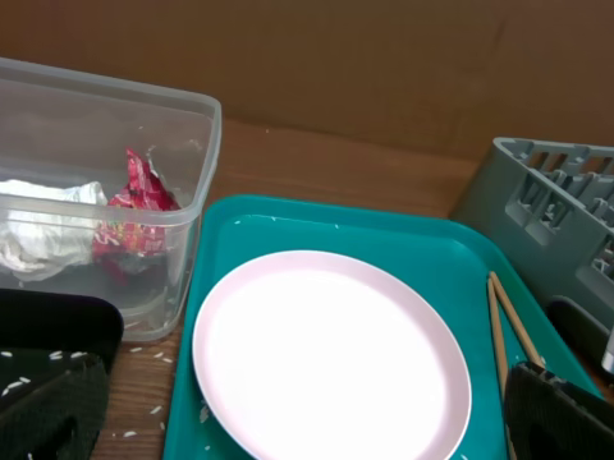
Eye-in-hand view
fingertips to the pale plate @ <333, 352>, forward component along the tool axis only in inches? Answer in a sentence.
The pale plate @ <333, 352> lies ahead of the gripper tips, along the gripper axis, by 6.1 inches.
Give the lateral move that would center the gripper on the pale plate @ <333, 352>. I need it in inches. Answer in a sentence.
In the left-right direction, the pale plate @ <333, 352> is displaced from the claw by 0.7 inches to the right.
